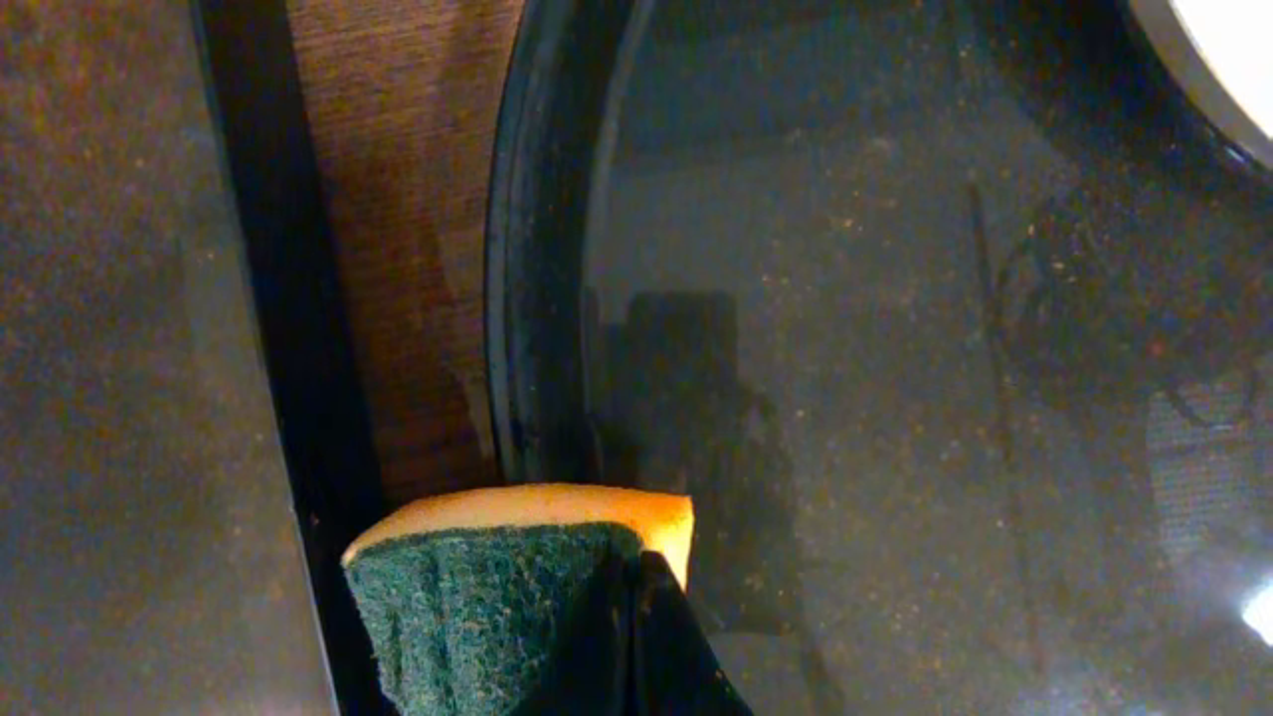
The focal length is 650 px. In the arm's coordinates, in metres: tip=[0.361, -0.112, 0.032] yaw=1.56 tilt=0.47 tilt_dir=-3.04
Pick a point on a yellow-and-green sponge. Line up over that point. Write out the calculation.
Yellow-and-green sponge: at (498, 585)
Spot straight below the gripper: (643, 525)
Offset right in the image ≈ -0.021 m
Offset up in the image ≈ -0.002 m
Image right, in the arm's axes = (cos(yaw), sin(yaw)) = (cos(1.56), sin(1.56)) = (0.011, 1.000)
Image up, in the arm's axes = (-sin(yaw), cos(yaw)) = (-1.000, 0.011)
Move = offset right · image right + offset up · image up = -0.021 · (0.011, 1.000) + (-0.002) · (-1.000, 0.011) = (0.002, -0.021) m
New position = tip + move = (0.361, -0.112) + (0.002, -0.021) = (0.363, -0.133) m
Length of the move = √(0.002² + (-0.021)²) = 0.021 m
Lined up to begin with (within 0.02 m)? 0.021 ≥ 0.02, so no
